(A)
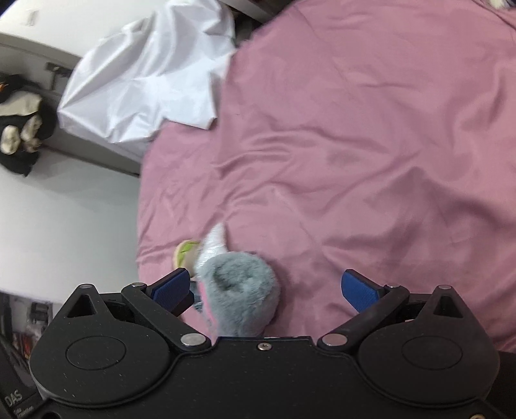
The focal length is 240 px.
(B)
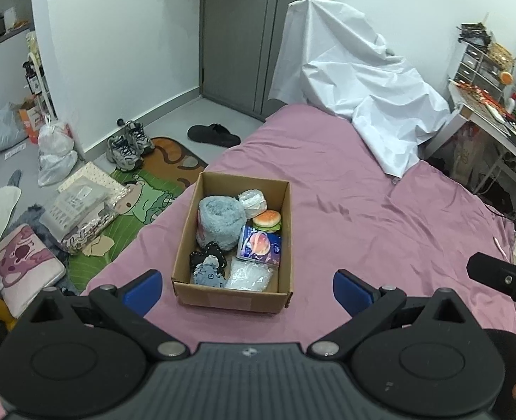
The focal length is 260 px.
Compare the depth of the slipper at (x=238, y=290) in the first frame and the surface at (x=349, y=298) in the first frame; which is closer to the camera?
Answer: The surface at (x=349, y=298) in the first frame is nearer.
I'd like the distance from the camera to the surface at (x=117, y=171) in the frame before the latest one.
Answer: I'd estimate 145.6 cm.
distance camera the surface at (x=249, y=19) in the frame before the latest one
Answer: That's 49.5 cm.
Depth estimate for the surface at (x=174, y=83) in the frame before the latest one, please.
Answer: It's roughly 52.9 cm from the lens.
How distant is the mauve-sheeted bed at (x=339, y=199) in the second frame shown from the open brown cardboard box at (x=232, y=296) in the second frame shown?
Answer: Approximately 32.8 cm.
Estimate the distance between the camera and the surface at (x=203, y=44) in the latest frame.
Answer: Around 139.8 cm.
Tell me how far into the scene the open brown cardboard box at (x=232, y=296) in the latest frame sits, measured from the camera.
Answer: Roughly 32.0 cm from the viewpoint.
